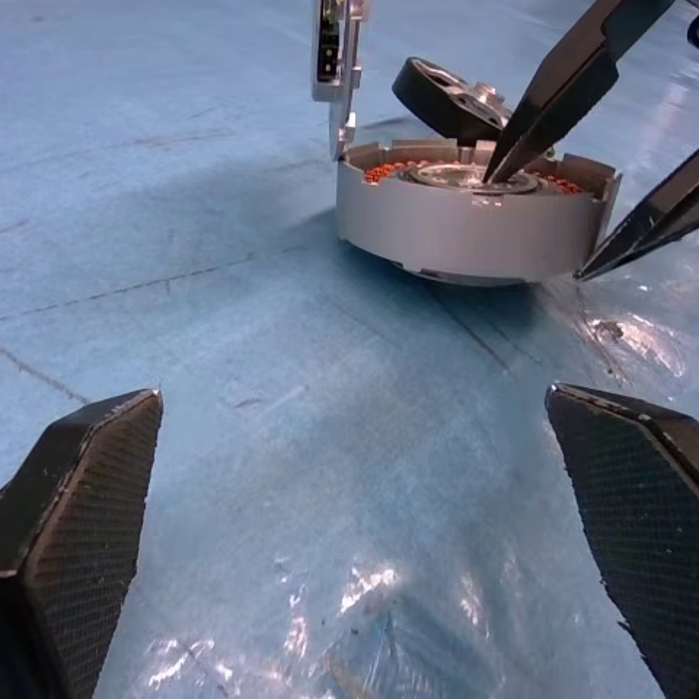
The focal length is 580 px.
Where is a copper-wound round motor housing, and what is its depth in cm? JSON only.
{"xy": [520, 233], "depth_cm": 16.3}
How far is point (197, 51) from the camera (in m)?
0.334
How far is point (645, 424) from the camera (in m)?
0.074
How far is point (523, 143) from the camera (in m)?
0.179
